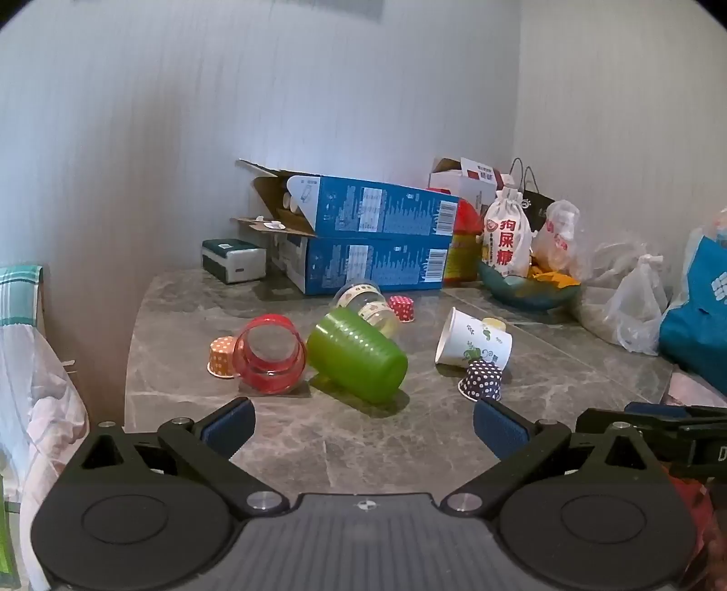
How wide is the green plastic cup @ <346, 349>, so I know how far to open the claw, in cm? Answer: 6.4 centimeters.
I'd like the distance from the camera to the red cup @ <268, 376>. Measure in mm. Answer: 321 millimeters.
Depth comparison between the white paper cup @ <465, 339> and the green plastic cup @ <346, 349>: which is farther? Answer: The white paper cup.
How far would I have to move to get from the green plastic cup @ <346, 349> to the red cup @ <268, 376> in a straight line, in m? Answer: 0.082 meters.
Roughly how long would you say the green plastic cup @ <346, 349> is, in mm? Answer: 99 millimeters.
